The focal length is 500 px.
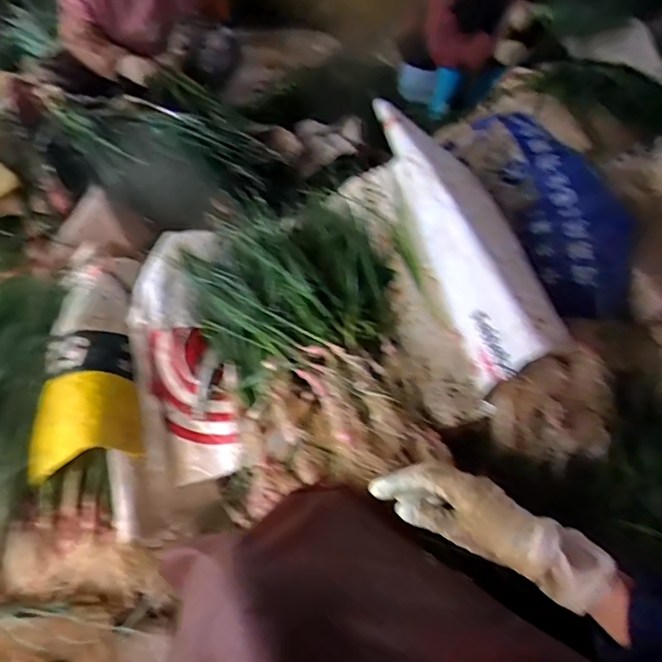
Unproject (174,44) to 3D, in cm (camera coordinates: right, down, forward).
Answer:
(-56.6, -103.3, 179.5)

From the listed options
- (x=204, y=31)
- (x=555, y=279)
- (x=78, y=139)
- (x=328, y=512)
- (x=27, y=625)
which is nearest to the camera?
(x=328, y=512)

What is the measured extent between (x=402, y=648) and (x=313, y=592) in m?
0.10

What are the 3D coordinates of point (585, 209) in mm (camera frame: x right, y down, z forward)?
(431, -206, 845)

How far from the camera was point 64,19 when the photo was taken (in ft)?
5.40

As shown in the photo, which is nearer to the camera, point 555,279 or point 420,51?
point 555,279

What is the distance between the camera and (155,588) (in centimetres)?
74.8

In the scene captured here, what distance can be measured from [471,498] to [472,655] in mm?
161

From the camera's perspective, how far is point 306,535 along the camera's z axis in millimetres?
548

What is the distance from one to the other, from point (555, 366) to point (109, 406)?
660mm

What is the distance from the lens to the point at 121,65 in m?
1.68

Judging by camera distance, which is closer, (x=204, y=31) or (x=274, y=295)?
(x=274, y=295)

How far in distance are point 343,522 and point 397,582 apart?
84 mm

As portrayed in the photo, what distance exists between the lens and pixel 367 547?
1.833ft

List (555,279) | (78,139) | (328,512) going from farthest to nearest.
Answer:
(78,139), (555,279), (328,512)

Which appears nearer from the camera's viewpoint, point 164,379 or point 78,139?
point 164,379

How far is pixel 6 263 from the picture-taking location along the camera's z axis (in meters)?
1.28

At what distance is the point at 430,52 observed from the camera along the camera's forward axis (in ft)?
6.35

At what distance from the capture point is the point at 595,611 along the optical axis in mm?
416

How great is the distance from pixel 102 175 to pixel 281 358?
3.040 feet

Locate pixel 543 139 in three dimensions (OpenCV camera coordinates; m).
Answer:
(0.407, -0.366, 0.951)

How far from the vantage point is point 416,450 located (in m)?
0.71

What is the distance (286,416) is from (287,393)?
0.04m
